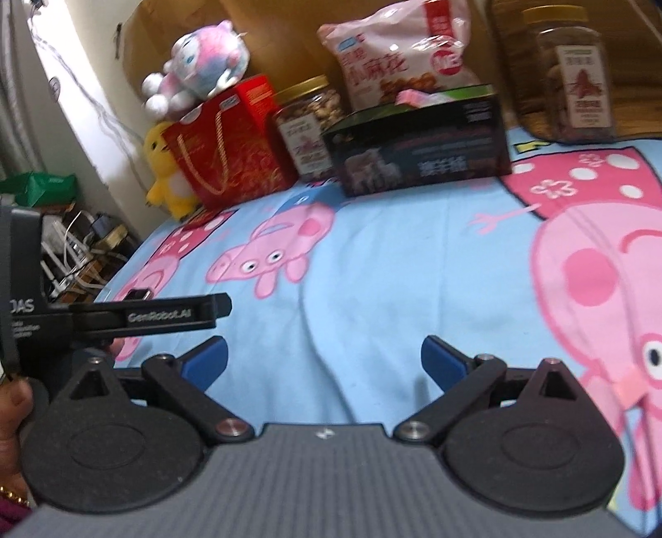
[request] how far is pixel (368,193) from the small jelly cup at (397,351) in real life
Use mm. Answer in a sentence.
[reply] I can't tell, because I don't see any small jelly cup.
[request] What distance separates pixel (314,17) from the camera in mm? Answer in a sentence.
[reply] Its depth is about 400 mm.
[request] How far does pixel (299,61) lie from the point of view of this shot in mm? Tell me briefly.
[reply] Somewhere near 467 mm.
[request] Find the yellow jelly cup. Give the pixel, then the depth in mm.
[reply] I can't tell, because I don't see any yellow jelly cup.
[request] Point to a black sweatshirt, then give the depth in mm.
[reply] I'd need a view that shows the black sweatshirt, and this one doesn't.
